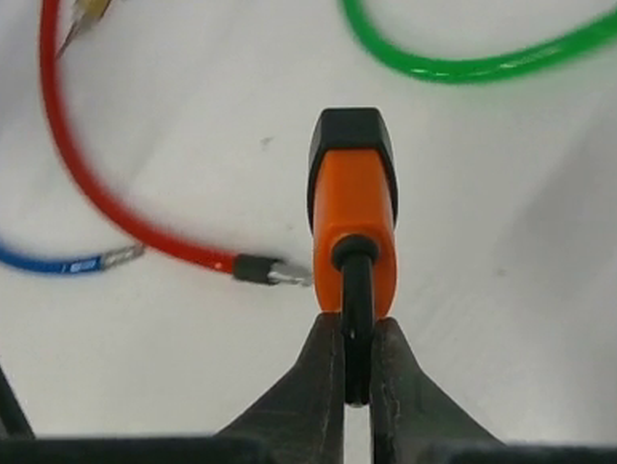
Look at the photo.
Q1. how far away is pixel <485, 311> from the camera in this shot
(in mm) Leave out the unit.
A1. 290

Q2. How far off is pixel <293, 24> from whoever took this picture in mm? Leave out the unit.
A2. 403

Q3. Which is at a greater distance from the camera, pixel <218, 130> or pixel <566, 336>?
A3. pixel <218, 130>

Q4. Could you check if pixel <256, 130> is closer to the camera than 200 mm? Yes or no?
A4. No.

Q5. Please report the distance between the lens and pixel <143, 141>. (in mm) Leave out the unit.
A5. 461

